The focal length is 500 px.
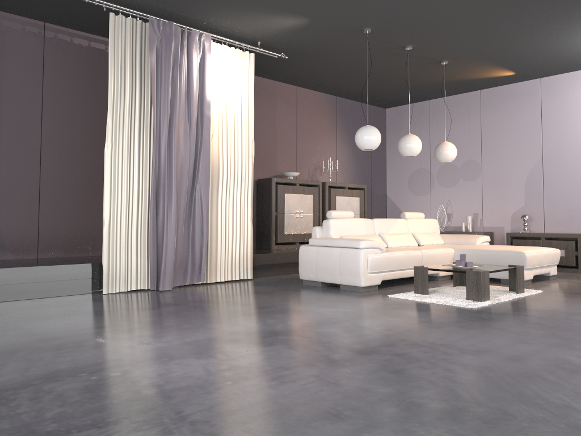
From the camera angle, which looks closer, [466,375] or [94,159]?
[466,375]

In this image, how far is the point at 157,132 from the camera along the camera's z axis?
5311 millimetres

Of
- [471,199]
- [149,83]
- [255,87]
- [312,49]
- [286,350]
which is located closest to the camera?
[286,350]

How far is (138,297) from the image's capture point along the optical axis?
4786 mm

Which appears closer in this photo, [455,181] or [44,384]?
[44,384]

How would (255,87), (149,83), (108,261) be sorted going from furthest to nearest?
(255,87), (149,83), (108,261)

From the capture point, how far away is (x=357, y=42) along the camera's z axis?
21.0 ft

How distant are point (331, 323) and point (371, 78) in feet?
17.4

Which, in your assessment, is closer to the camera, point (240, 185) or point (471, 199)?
point (240, 185)

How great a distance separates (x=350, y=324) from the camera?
11.6 ft

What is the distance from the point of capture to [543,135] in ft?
25.9

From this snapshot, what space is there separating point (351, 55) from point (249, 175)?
2.25 meters

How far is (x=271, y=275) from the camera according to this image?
6.63m

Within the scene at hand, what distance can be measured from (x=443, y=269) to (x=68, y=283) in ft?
11.9

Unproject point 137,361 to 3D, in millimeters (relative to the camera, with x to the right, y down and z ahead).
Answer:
(-789, 870, 2592)

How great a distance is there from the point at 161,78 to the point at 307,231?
358cm

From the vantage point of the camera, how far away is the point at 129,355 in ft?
8.94

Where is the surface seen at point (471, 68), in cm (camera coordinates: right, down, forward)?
(271, -185, 750)

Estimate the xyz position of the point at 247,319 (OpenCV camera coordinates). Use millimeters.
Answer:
(-322, 934, 3723)

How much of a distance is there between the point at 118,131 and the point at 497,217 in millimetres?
6241

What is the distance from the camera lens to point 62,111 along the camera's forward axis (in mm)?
5877

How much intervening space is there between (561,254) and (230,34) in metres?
5.55

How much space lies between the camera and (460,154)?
8.92 meters
